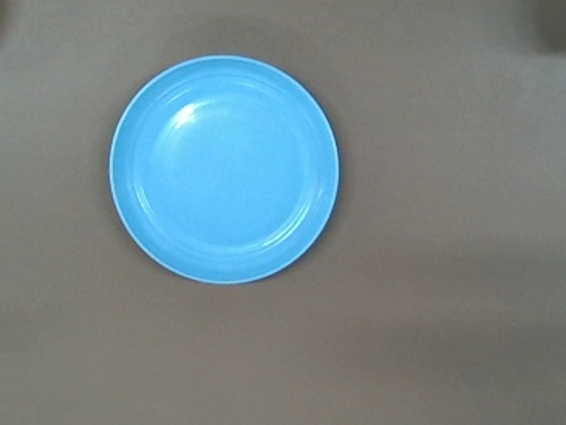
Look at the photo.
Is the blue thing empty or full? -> It is empty.
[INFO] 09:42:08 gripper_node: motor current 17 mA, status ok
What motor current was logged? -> The logged motor current was 17 mA.
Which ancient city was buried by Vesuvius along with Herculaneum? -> Pompeii
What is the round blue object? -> It is a plate.
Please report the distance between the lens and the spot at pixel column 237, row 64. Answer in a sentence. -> From the viewpoint of this photo, the spot at pixel column 237, row 64 is 52.0 cm away.
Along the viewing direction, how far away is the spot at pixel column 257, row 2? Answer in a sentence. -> From the viewpoint of this photo, the spot at pixel column 257, row 2 is 52.7 cm away.
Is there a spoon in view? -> No, there isn't.
